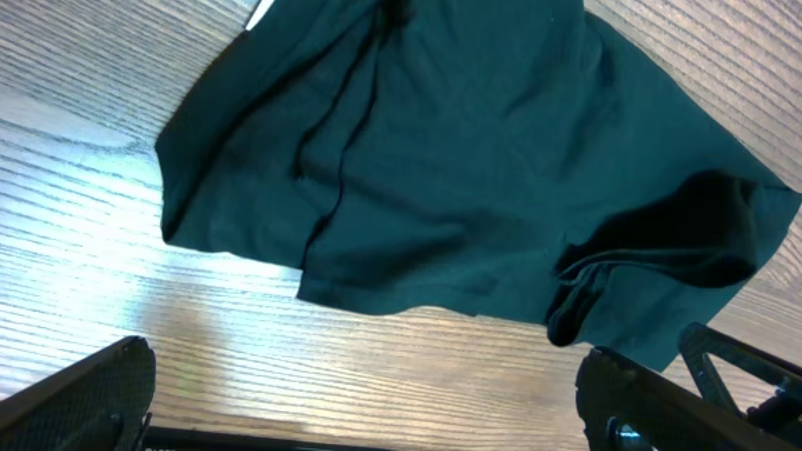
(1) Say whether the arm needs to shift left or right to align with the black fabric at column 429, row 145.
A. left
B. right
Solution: B. right
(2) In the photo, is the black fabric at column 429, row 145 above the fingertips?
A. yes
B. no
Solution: A. yes
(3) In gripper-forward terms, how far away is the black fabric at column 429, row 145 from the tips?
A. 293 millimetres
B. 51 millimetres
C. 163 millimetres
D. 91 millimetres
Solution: C. 163 millimetres
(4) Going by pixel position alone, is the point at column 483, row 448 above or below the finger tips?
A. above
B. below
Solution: B. below
